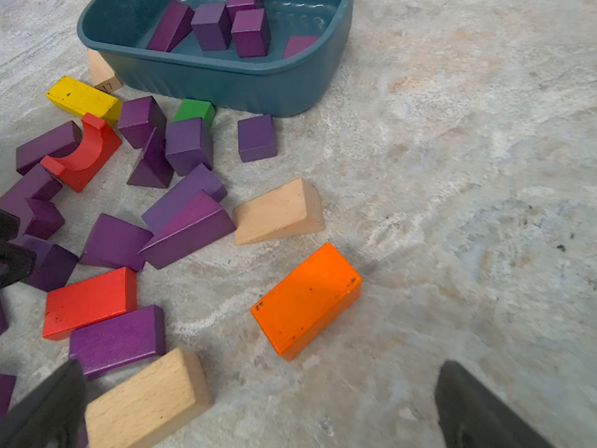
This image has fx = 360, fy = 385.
**Determine if the tan block at (162, 398) sits right or left of the orange block at (297, 310) in the picture.**
left

**Up or down in the image: which way must the orange block at (297, 310) move to reach the purple cube at (251, 29)?**
up

**Should the robot shift its gripper right or left to close the space between the gripper and the purple cube at (251, 29)?**
left

**For the tan block at (162, 398) to reach the purple cube at (251, 29), which depth direction relative to the camera is needed: farther or closer?**
farther

**If the orange block at (297, 310) were slid to the tan block at (162, 398), which way would it move in the image, down or up?**
down

**If the robot picked up the purple cube at (251, 29) and carried it to the orange block at (297, 310), would that object end up farther from the camera or closer to it than where it started?**
closer

